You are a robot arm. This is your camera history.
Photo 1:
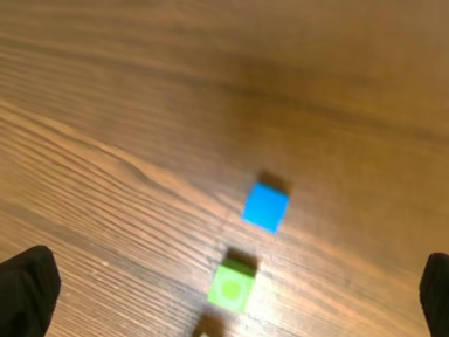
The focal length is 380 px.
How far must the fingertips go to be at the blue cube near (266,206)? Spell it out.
sixteen centimetres
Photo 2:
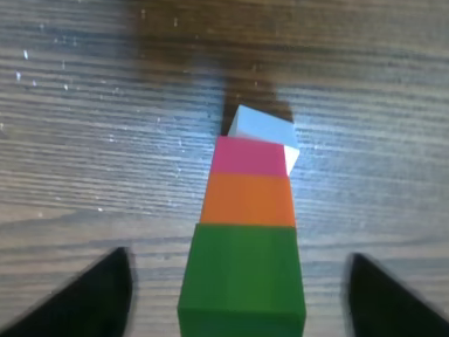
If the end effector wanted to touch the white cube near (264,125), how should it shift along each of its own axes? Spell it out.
right one centimetre, up one centimetre and forward seven centimetres
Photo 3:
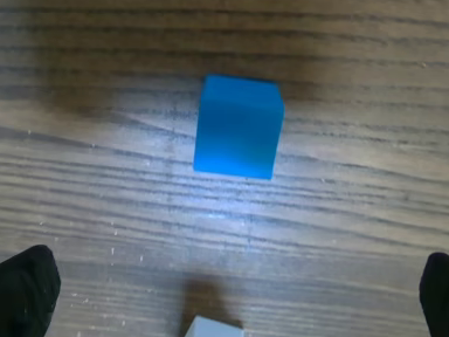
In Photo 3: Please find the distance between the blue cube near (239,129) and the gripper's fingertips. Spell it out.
four centimetres
